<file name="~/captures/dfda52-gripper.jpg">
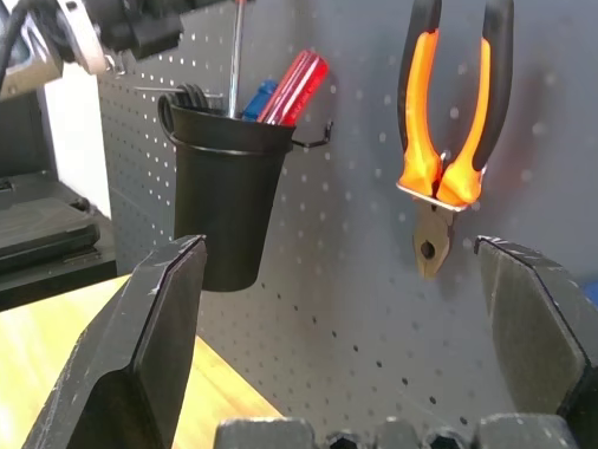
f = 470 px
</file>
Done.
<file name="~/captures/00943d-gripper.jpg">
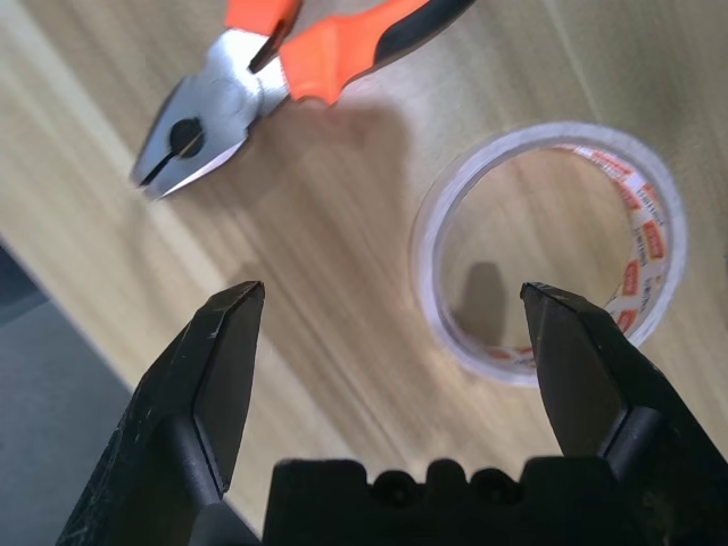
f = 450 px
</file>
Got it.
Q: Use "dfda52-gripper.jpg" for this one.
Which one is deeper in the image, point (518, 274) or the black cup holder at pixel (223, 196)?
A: The black cup holder at pixel (223, 196) sits farther back.
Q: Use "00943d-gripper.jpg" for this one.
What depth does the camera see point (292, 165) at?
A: Maybe 143 millimetres.
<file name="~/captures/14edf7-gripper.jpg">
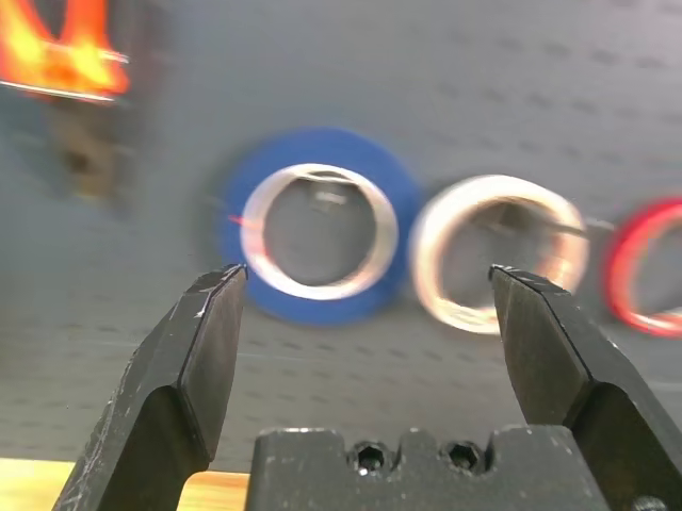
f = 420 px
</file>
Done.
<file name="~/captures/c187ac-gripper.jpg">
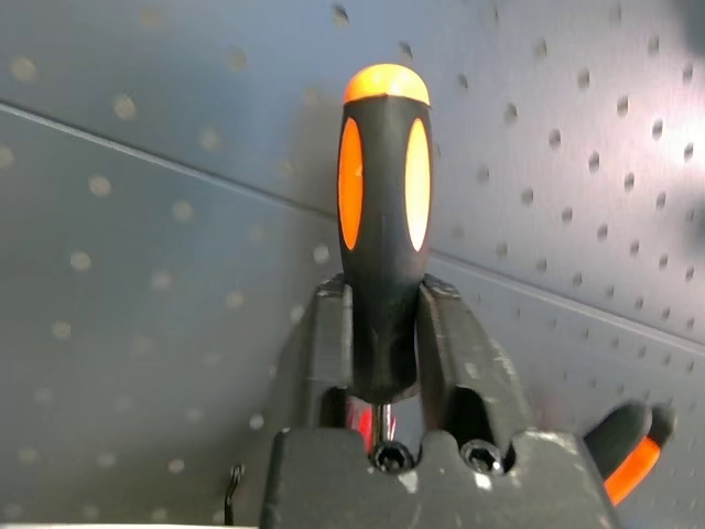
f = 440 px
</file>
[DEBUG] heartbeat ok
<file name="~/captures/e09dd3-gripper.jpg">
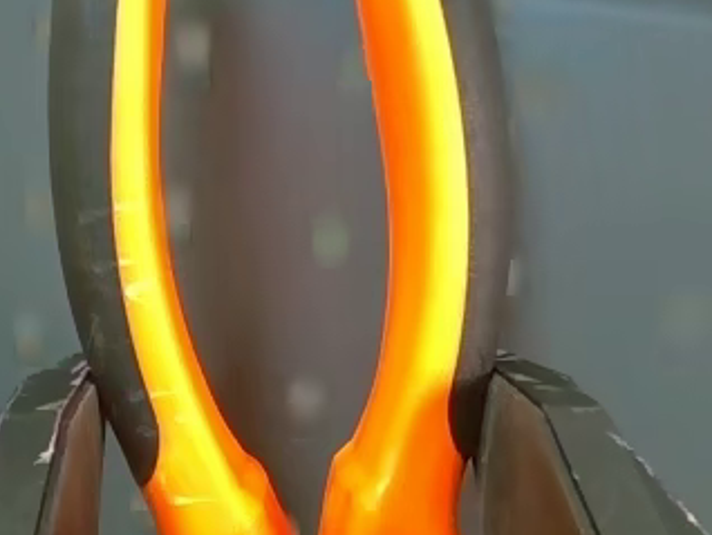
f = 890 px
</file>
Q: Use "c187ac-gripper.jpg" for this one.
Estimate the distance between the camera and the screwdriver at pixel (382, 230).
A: 108 millimetres from the camera.
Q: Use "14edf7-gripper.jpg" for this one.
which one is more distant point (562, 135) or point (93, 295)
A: point (93, 295)
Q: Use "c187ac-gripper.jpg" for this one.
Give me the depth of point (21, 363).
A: That's 136 millimetres.
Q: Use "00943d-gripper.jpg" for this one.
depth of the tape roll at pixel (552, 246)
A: Close to 154 millimetres.
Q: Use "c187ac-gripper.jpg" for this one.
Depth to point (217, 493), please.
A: Roughly 177 millimetres from the viewpoint.
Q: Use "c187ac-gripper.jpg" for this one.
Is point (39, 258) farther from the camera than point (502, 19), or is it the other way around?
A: Point (502, 19) sits farther back.
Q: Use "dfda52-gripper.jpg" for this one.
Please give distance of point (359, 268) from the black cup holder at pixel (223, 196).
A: I'd say 118 millimetres.
